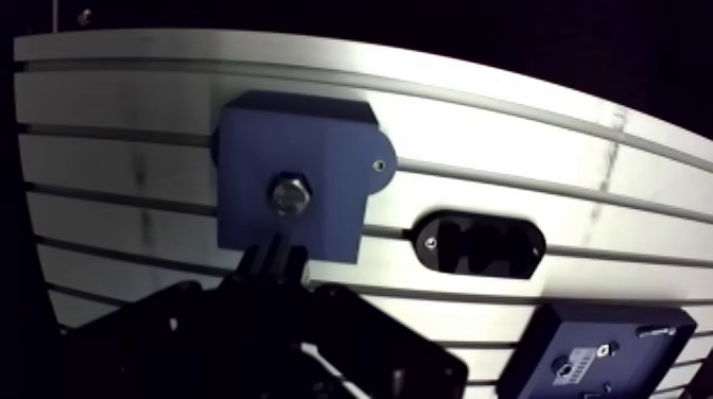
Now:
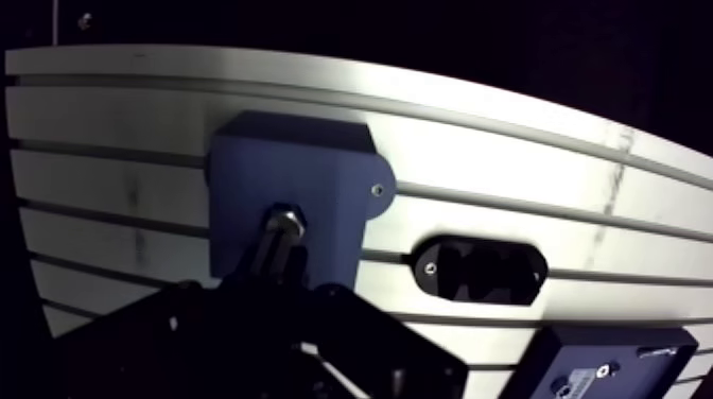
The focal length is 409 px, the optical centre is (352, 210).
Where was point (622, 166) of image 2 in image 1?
[616, 144]
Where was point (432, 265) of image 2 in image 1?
[432, 240]
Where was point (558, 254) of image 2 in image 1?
[556, 230]
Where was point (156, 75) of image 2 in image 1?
[163, 58]
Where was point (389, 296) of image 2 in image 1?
[391, 271]
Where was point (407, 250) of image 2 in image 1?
[408, 226]
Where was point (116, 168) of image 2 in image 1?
[123, 149]
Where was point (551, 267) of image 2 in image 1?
[549, 244]
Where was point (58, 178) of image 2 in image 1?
[66, 161]
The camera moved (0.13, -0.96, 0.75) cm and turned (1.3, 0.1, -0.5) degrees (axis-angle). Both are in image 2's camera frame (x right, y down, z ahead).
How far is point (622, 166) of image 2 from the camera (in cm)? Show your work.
Match in image 1: (616, 144)
Lens distortion: too large to triangulate
Estimated depth ~ 25.2 cm
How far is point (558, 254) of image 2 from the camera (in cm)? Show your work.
Match in image 1: (556, 230)
Lens distortion: too large to triangulate
Estimated depth ~ 27.9 cm
